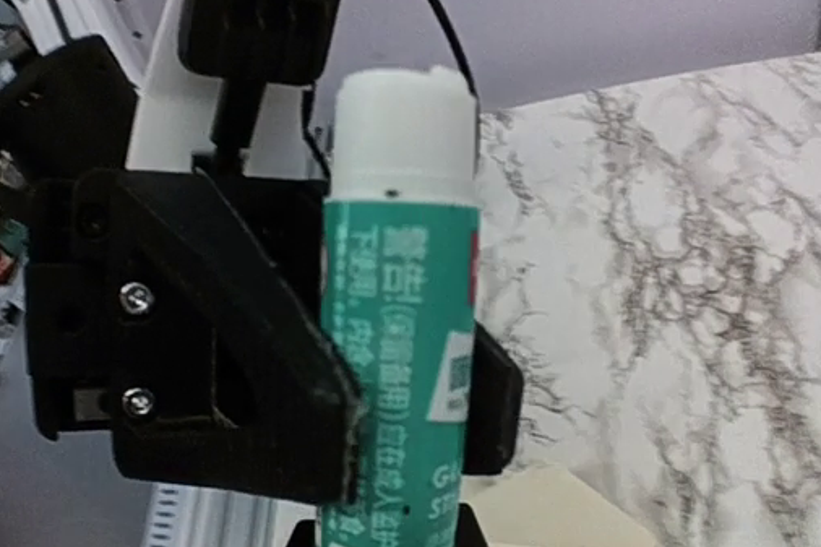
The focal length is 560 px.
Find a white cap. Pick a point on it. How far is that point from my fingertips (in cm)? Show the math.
Where the fingertips would meet: pixel (365, 543), depth ≈ 9.4 cm
White cap: pixel (408, 124), depth ≈ 6.2 cm
Forward = object depth - fingertip depth = 6.2 - 9.4 = -3.2 cm
Right of the fingertips ≈ 0.4 cm
Down from the fingertips ≈ -6.7 cm
Distance = √(forward² + right² + down²) = √((-3.2)² + 0.4² + (-6.7)²) = 7.4 cm
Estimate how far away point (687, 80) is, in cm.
57.5
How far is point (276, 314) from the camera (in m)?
0.069
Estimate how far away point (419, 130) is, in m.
0.062
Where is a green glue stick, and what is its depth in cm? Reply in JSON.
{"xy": [399, 206], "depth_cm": 6.1}
